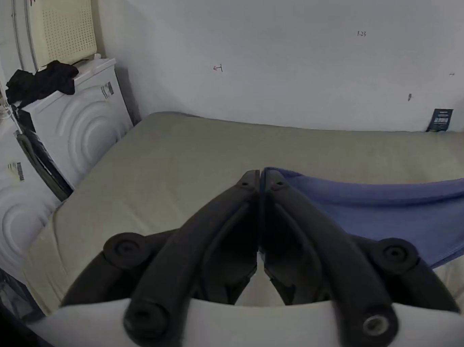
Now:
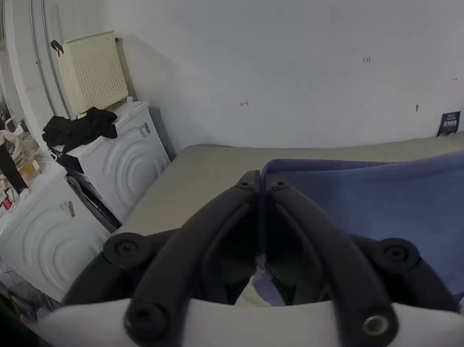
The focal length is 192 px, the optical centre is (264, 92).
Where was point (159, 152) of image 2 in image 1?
[122, 116]
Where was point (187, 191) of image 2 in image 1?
[142, 162]
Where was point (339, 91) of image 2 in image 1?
[326, 65]
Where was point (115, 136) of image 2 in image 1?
[72, 92]
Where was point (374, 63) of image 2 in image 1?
[369, 39]
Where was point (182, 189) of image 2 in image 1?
[137, 159]
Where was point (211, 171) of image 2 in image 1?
[172, 141]
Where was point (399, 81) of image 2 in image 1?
[394, 64]
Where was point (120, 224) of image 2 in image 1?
[71, 191]
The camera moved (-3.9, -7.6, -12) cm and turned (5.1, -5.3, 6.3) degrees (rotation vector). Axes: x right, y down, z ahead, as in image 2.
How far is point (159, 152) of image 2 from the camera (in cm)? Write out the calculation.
Match in image 1: (122, 116)
Lens distortion: too large to triangulate
Depth ~ 109.8 cm
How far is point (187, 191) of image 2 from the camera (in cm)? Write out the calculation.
Match in image 1: (142, 162)
Lens distortion: too large to triangulate
Depth ~ 78.7 cm
